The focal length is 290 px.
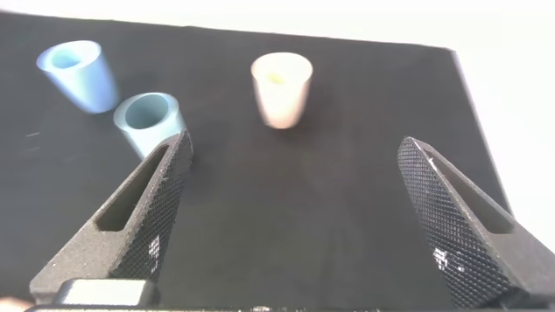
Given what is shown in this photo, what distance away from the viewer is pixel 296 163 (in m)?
0.441

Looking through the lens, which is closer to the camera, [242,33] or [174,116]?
[174,116]

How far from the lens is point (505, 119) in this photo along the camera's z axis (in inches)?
19.68

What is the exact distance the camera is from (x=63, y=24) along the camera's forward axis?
2.325 feet

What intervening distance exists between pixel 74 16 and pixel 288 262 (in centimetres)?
81.9

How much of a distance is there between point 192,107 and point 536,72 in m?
0.690

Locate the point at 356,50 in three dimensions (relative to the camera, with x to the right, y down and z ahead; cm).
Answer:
(17.4, -23.3, 62.7)

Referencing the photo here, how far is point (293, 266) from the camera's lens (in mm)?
348

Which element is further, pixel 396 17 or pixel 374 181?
pixel 396 17

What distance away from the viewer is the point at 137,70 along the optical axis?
58.4 cm

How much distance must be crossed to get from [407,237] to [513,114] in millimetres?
340

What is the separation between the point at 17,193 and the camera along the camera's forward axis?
415mm

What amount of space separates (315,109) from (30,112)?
1.724ft

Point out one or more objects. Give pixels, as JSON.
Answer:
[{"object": "teal cup", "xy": [148, 121]}]

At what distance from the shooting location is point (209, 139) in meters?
0.473

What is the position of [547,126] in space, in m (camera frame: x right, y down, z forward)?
(0.466, -0.051, 0.490)

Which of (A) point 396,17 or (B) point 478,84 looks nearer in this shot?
(B) point 478,84

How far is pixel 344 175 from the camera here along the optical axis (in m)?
0.428
